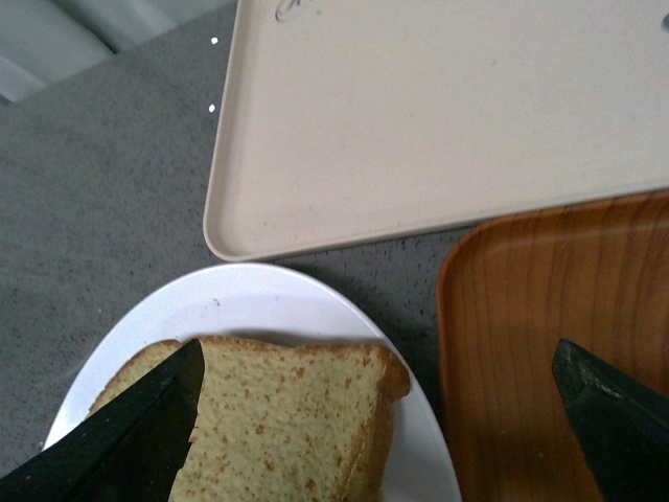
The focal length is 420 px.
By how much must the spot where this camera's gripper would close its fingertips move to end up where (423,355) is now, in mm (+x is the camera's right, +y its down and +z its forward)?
(30, 20, 80)

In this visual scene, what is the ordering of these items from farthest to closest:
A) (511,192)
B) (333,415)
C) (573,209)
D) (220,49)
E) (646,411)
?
(220,49)
(511,192)
(573,209)
(333,415)
(646,411)

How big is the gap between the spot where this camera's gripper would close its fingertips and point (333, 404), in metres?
0.05

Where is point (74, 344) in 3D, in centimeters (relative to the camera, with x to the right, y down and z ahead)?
(-19.0, 6.5, 30.1)

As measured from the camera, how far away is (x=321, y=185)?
240 mm

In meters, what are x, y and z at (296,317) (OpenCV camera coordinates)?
(-0.017, 0.027, 0.185)

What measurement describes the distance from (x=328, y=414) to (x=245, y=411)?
3.6 cm

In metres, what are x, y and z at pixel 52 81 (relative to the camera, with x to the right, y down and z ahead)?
(-0.326, -0.202, 0.475)

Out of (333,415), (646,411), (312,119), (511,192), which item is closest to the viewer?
(646,411)

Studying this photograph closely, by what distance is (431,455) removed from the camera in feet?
0.45

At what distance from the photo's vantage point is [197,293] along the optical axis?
212mm

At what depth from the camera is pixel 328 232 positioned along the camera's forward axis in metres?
0.23

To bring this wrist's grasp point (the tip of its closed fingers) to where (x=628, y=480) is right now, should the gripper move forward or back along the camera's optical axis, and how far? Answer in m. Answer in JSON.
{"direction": "back", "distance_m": 0.022}

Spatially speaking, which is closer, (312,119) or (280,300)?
(280,300)

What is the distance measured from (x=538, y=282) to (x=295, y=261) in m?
0.12

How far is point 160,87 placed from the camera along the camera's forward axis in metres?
0.36

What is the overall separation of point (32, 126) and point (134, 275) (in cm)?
30.7

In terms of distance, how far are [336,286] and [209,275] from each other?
6.4cm

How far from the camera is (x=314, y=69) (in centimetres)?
27.8

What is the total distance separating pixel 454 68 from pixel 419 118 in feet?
0.11

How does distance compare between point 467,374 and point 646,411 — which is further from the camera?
point 467,374

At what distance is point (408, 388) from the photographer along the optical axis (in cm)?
14.3

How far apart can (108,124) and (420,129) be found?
1.022ft

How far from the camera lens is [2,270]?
39.0 centimetres

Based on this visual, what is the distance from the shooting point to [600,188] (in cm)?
16.8

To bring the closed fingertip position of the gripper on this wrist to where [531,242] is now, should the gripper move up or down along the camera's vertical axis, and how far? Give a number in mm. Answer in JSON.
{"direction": "up", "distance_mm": 28}

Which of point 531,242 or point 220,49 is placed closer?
point 531,242
